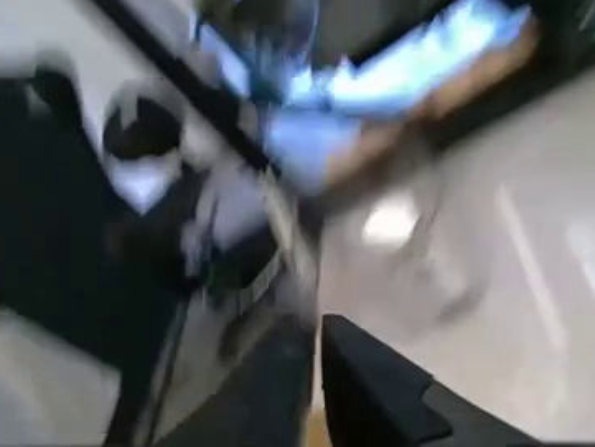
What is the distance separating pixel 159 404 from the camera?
219.4 cm

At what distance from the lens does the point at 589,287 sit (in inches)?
16.54

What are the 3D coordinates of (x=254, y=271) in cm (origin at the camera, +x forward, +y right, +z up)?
(75.9, -6.2, -6.9)

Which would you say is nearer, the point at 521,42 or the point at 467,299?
the point at 467,299

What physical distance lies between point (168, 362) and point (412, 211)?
199.8 centimetres

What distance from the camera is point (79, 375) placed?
2.227 m

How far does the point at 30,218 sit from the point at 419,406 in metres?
2.276

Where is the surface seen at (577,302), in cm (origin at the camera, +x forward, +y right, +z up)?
(41.7, 21.2, -6.1)

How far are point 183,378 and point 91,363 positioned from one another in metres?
0.440

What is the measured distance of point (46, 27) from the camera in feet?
7.958

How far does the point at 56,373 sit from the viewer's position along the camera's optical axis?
2173mm

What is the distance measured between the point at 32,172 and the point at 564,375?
2.129 meters

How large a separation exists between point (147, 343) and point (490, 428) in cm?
244.1

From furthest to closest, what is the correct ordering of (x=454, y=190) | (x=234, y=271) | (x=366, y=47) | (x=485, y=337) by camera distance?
(x=366, y=47), (x=234, y=271), (x=454, y=190), (x=485, y=337)

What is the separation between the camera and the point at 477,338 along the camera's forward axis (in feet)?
1.484

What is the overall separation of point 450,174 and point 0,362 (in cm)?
208.4

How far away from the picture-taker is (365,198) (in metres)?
0.716

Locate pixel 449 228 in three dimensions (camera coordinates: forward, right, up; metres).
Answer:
(0.569, 0.157, -0.006)

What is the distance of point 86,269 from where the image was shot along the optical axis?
2194mm

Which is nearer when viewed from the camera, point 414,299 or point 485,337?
point 485,337

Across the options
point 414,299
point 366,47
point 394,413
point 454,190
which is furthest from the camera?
point 366,47

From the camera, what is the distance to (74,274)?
216.7cm

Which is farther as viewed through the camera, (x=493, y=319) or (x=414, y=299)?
(x=414, y=299)
